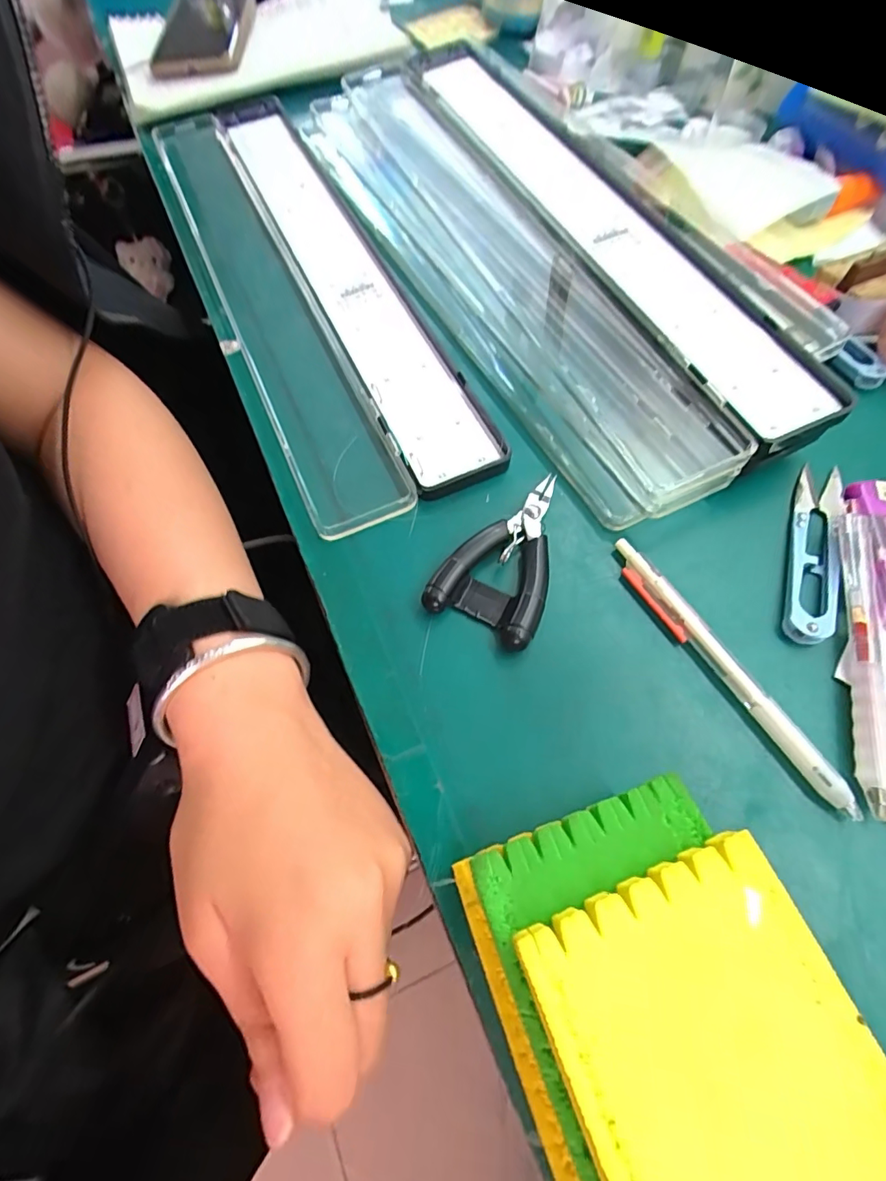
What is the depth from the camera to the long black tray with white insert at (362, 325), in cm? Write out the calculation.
Edges: (250, 109), (469, 480)
Actual size across the line of sight ≈ 29.2 cm
Size in pixels = sqrt((469 - 250)^2 + (480 - 109)^2) = 431 px
Focal length ≈ 520 px
Distance from the camera = focal length * actual size / size in pixels = 520 * 29.2 / 431 = 35.2 cm
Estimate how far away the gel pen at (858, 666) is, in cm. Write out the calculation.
Edges: (866, 515), (866, 802)
Actual size across the line of sight ≈ 12.3 cm
Size in pixels = 802 - 515 = 287 px
Distance from the camera = focal length * actual size / size in pixels = 520 * 12.3 / 287 = 22.3 cm
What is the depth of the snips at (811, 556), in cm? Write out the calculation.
Edges: (807, 466), (795, 643)
Actual size across the line of sight ≈ 8.6 cm
Size in pixels = sqrt((807 - 795)^2 + (643 - 466)^2) = 177 px
Distance from the camera = focal length * actual size / size in pixels = 520 * 8.6 / 177 = 25.3 cm
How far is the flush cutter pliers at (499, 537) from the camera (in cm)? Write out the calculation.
Edges: (551, 475), (479, 623)
Actual size across the line of sight ≈ 8.1 cm
Size in pixels = sqrt((551 - 479)^2 + (623 - 475)^2) = 165 px
Distance from the camera = focal length * actual size / size in pixels = 520 * 8.1 / 165 = 25.5 cm
